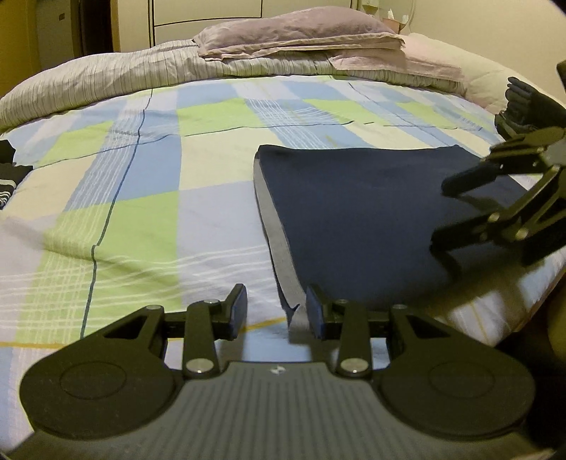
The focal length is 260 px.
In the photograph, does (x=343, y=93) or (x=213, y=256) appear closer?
(x=213, y=256)

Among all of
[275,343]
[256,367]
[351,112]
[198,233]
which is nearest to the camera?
[256,367]

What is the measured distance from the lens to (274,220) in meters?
0.20

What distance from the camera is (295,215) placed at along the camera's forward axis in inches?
8.28

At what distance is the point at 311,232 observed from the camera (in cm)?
19.7

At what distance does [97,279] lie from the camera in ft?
0.50

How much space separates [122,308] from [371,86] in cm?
85.4

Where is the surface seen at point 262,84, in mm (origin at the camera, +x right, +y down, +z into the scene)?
(-56, -374, 579)

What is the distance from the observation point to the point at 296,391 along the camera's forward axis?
2.08 inches

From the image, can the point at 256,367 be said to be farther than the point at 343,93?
No

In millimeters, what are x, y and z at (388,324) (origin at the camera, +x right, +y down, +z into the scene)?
(40, 35, 91)

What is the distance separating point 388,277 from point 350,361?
116 millimetres

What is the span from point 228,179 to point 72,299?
0.18 m

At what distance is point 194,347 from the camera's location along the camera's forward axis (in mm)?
70

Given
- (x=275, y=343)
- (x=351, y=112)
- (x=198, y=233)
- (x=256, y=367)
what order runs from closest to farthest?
(x=256, y=367) → (x=275, y=343) → (x=198, y=233) → (x=351, y=112)

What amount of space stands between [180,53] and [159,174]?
540 mm

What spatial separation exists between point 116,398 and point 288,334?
109mm

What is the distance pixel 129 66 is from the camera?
18.89 inches

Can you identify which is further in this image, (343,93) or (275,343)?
(343,93)

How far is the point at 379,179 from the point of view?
10.05 inches

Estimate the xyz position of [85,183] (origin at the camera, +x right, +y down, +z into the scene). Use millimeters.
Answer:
(-237, -60, 240)

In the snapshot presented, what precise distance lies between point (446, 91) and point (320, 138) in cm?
105.0

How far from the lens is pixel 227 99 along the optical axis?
0.47m
